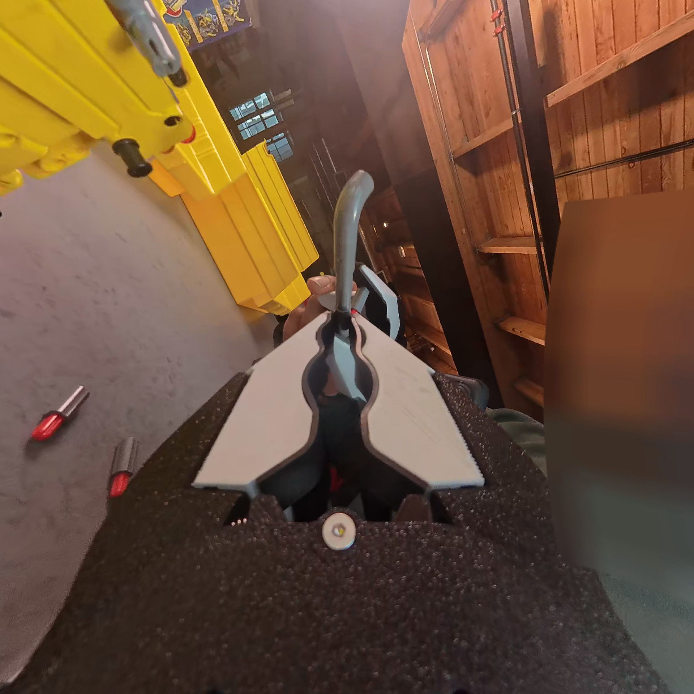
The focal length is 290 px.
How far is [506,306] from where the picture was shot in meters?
4.407

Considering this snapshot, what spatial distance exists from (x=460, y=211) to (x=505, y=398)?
9.402 ft

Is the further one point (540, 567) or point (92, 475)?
point (92, 475)

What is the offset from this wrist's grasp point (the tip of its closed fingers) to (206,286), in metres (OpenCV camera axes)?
(-0.163, -0.056, 0.186)

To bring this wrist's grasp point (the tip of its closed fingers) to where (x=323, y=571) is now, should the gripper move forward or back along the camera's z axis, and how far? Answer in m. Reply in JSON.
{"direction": "back", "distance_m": 0.105}

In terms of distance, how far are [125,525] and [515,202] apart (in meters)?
4.304

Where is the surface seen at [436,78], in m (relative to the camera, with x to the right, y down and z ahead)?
(1.054, -3.146, 3.418)

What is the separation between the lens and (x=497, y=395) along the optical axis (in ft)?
14.937

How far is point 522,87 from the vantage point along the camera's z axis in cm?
227.4

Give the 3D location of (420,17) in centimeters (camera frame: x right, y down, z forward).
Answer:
(79.5, -356.3, 314.9)

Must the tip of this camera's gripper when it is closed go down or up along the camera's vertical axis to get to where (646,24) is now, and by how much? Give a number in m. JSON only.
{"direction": "up", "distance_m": 2.004}

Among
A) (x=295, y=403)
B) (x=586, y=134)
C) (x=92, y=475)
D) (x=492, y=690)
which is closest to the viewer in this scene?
(x=492, y=690)

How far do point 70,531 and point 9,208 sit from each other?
14.6cm

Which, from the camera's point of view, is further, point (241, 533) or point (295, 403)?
point (295, 403)

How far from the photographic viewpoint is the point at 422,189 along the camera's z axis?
12.974ft

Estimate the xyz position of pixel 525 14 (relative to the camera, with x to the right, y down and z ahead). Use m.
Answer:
(1.275, -2.375, 2.081)

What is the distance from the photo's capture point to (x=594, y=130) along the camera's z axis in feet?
7.769

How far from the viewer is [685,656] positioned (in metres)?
0.166

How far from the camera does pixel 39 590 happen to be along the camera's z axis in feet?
0.271

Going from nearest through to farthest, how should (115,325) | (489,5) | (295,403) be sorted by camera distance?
(295,403) < (115,325) < (489,5)

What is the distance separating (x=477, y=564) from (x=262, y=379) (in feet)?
0.233

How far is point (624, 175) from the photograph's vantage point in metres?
2.328

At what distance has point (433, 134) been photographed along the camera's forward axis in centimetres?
360.0

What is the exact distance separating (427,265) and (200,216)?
14.300ft

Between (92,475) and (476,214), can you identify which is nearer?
(92,475)

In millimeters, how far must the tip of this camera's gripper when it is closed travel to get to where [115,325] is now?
131

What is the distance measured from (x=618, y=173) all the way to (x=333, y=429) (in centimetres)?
333.1
